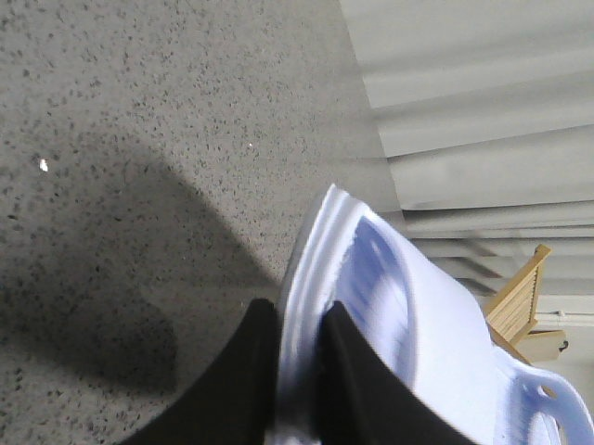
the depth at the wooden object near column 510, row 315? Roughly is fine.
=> around 109 centimetres
